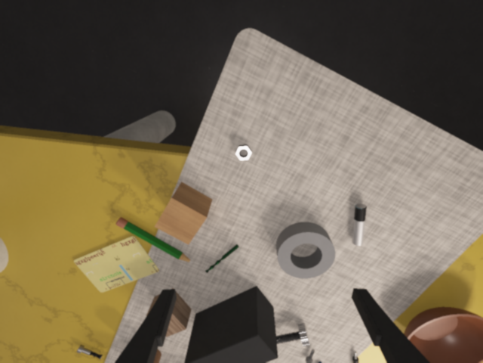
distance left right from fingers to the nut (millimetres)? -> 12 millimeters left, roughly.
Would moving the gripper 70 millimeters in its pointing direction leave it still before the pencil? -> yes
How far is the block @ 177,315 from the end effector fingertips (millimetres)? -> Something like 213 millimeters.
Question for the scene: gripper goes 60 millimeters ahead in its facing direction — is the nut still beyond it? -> yes
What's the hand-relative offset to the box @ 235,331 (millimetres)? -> 18 millimeters left, 146 millimeters down and 89 millimeters forward to get there.
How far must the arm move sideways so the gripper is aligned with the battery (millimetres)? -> Estimate: 105 millimeters right.
